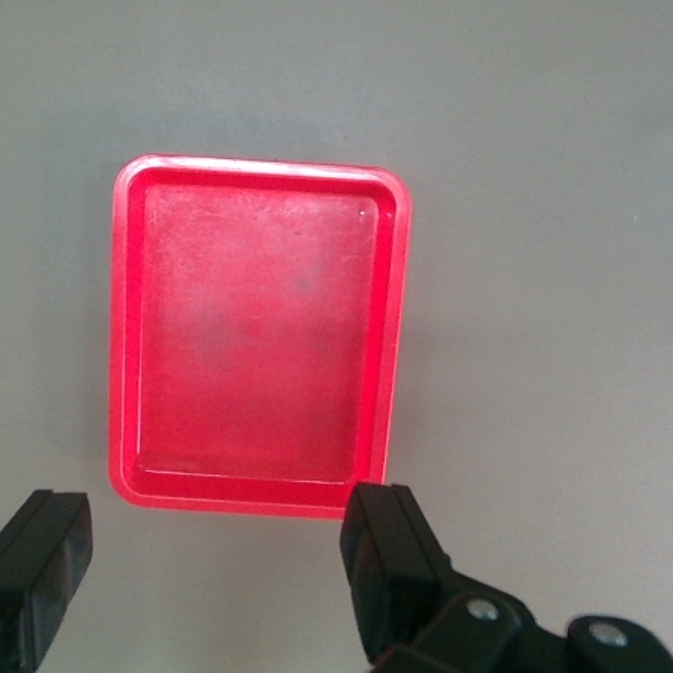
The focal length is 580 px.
- Hey, how wide's the red tray seen at [260, 271]?
A. 10.4 inches B. 15.0 inches
- A
